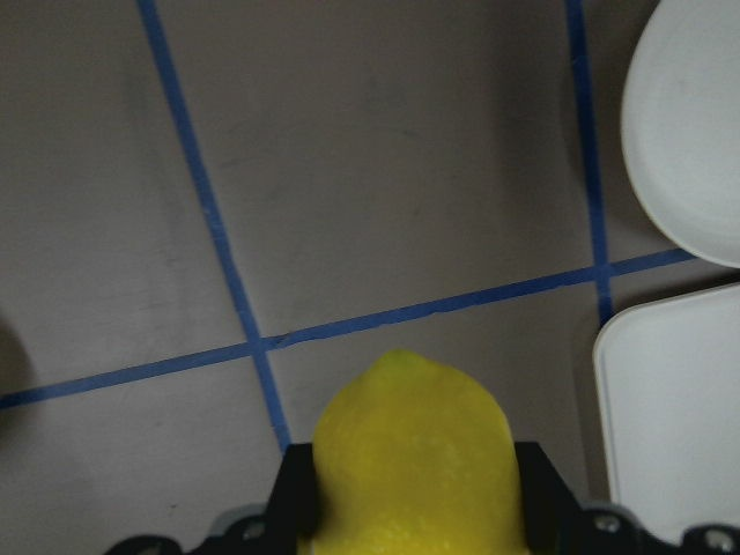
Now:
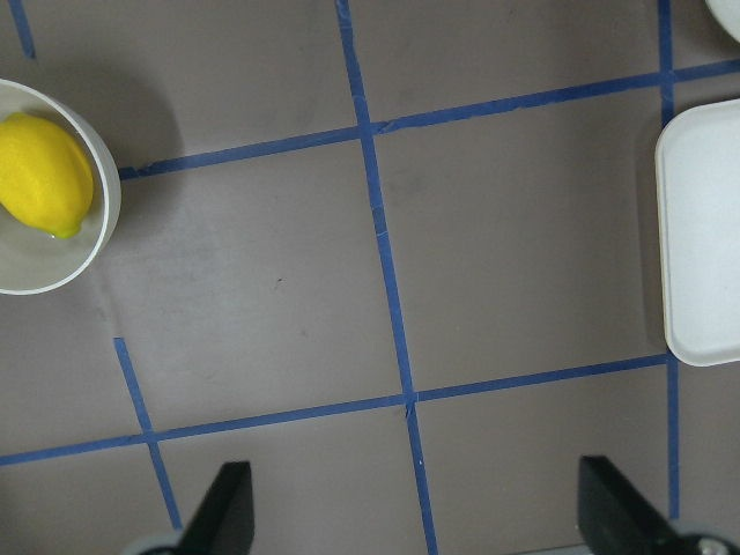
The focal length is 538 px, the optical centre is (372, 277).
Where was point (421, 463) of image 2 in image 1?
out of view
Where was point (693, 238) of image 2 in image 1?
[639, 433]
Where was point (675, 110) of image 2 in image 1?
[614, 307]
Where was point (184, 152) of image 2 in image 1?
[40, 382]
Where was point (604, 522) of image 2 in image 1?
on the gripper
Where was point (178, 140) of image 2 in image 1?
[31, 370]
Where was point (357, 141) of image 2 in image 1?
[249, 358]
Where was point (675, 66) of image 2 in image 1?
[612, 259]
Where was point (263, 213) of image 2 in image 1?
[143, 440]
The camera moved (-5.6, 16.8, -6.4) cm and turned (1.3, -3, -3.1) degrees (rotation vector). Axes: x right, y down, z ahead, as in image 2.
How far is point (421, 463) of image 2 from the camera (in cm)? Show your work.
In image 1: out of view, so can't triangulate
Estimated depth ≈ 51.3 cm
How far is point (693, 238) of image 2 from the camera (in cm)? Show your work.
In image 1: (639, 433)
Lens distortion: small
Corrected for the turn = (639, 433) rotated by (-1.3, 3, 3.1) degrees = (668, 466)
Parallax in y = 466 - 238 = 228 px
Pixels from centre = 466 - 277 = 189 px
Depth = (focal length × move down - pixels from centre × move ahead) / parallax = (538 × 16.8 - 189 × (-6.4)) / 228 = (9038.4 - (-1209.6)) / 228 = 10248 / 228 = 44.9 cm
